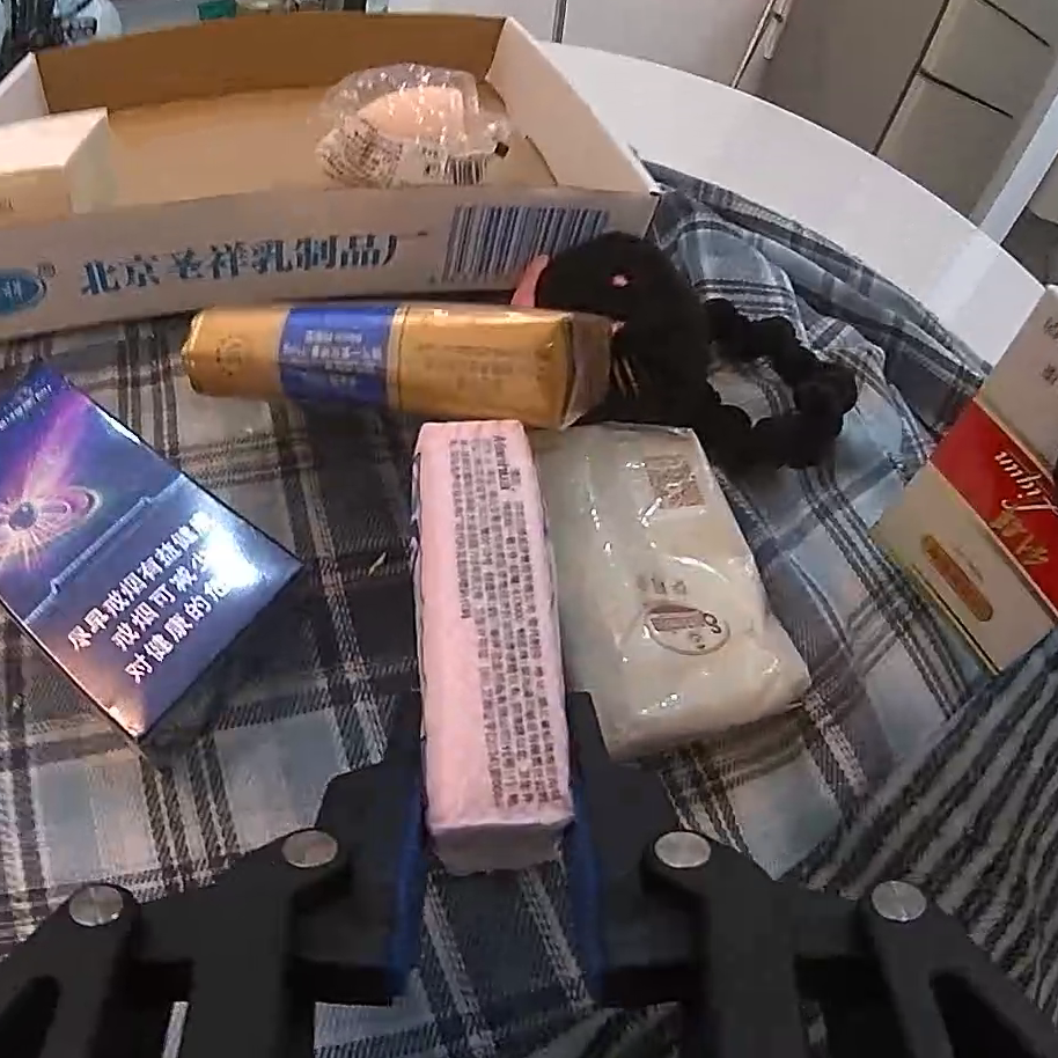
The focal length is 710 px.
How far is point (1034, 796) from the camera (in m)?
0.131
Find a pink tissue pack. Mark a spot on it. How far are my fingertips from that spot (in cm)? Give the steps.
Where the fingertips would meet: at (492, 716), depth ≈ 13.1 cm
Pink tissue pack: at (497, 749), depth ≈ 9.4 cm
Forward = object depth − fingertip depth = 9.4 − 13.1 = -3.7 cm
Right of the fingertips ≈ 0.1 cm
Down from the fingertips ≈ -0.5 cm
Distance = √(forward² + right² + down²) = √((-3.7)² + 0.1² + (-0.5)²) = 3.7 cm
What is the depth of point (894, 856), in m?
0.120
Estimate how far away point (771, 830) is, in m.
0.143
